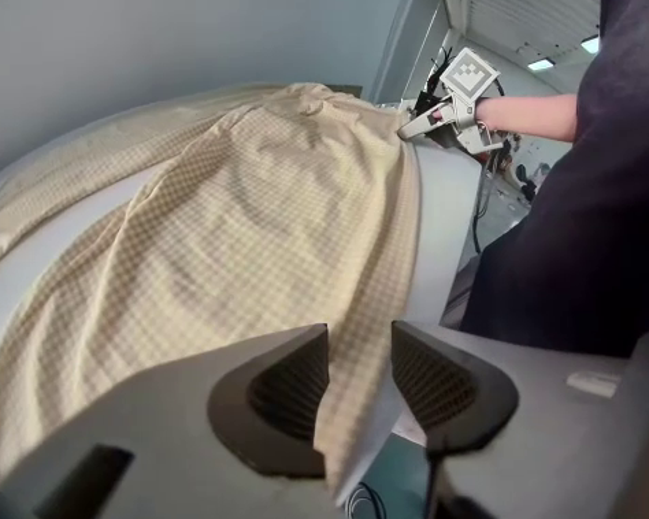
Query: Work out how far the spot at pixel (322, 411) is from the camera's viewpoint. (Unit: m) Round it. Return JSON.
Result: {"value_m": 0.10}
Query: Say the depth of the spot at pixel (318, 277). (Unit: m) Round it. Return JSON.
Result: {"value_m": 0.14}
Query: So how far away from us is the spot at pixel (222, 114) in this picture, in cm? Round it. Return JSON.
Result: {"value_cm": 22}
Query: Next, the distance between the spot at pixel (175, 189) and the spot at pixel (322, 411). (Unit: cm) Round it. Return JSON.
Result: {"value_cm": 19}
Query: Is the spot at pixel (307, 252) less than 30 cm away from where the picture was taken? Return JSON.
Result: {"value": true}
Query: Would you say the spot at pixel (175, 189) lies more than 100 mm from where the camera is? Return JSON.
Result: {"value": true}
